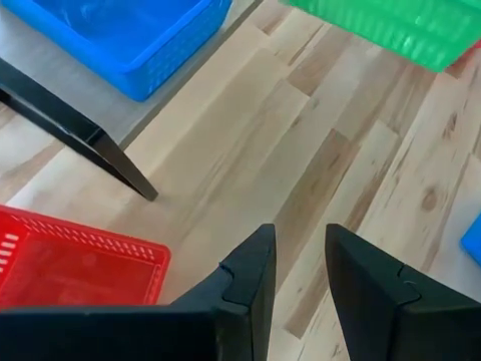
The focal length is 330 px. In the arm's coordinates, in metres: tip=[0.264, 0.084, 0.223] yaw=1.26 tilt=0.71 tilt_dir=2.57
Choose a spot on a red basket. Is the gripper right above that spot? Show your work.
Red basket: pixel (34, 260)
Where the gripper would land: (237, 277)
Offset right in the image: about -0.188 m
Offset up in the image: about 0.013 m
Image right, in the arm's axes = (cos(yaw), sin(yaw)) = (cos(1.26), sin(1.26)) = (0.306, 0.952)
Image up, in the arm's axes = (-sin(yaw), cos(yaw)) = (-0.952, 0.306)
Move = offset right * image right + offset up * image up = -0.188 * (0.306, 0.952) + 0.013 * (-0.952, 0.306) = (-0.070, -0.175) m
Goal = tip + move = (0.264, 0.084) + (-0.070, -0.175) = (0.194, -0.091) m
Length of the move = sqrt((-0.070)^2 + (-0.175)^2) = 0.188 m
Lined up (within 0.02 m)? 0.188 >= 0.02, so no
